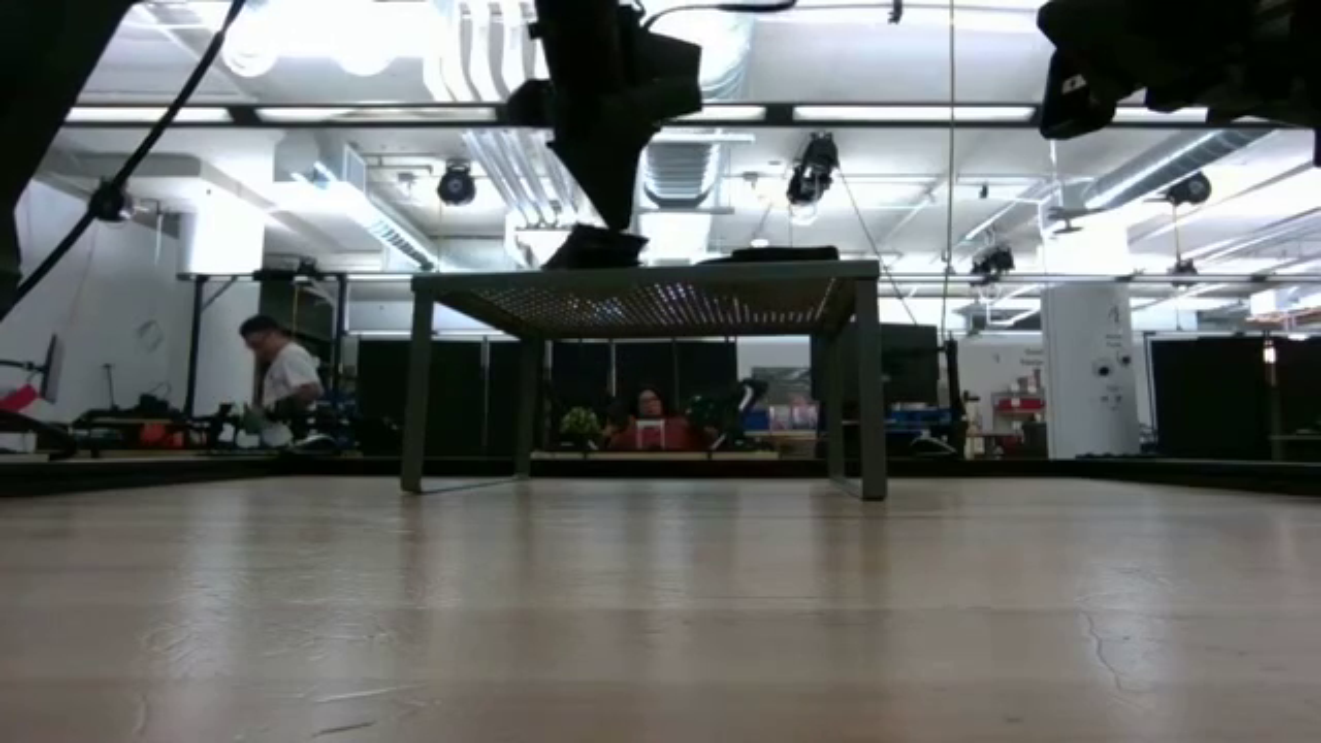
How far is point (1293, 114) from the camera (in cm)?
38.8
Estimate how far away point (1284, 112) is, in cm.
38.7
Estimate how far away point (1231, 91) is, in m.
0.373
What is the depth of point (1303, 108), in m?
0.382
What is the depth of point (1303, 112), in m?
0.385
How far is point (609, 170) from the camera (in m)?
0.475
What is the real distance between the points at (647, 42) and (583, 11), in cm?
5.1
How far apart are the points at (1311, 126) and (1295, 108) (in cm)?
3.4
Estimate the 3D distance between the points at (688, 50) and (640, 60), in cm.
4.5
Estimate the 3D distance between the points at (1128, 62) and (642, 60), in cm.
28.4
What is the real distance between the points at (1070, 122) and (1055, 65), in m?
0.053
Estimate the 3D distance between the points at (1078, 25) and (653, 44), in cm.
25.2
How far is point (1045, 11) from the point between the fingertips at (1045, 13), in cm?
0.3
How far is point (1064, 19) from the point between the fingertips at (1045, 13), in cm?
1.1
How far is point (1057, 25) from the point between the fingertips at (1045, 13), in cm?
1.1
